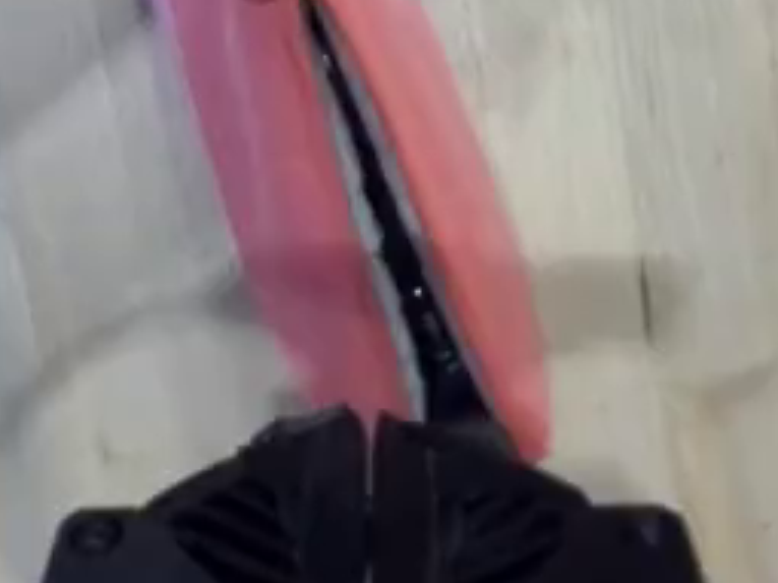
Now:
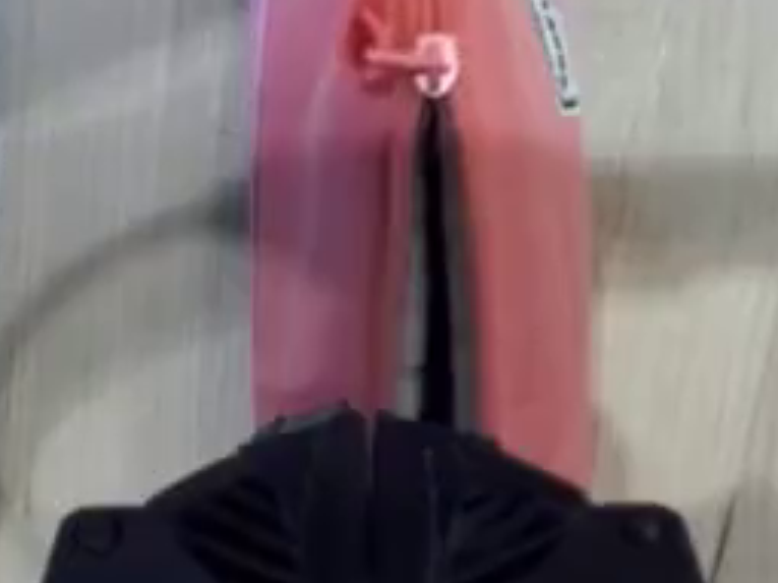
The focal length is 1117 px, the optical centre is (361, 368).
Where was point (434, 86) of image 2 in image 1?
out of view
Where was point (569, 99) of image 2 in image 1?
out of view
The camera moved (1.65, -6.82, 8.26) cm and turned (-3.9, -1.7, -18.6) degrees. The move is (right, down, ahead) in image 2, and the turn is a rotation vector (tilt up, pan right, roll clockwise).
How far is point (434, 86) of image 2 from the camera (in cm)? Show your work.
In image 1: out of view, so can't triangulate
Estimated depth ≈ 21.8 cm
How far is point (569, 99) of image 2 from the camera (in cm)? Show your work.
In image 1: out of view, so can't triangulate
Estimated depth ≈ 26.8 cm
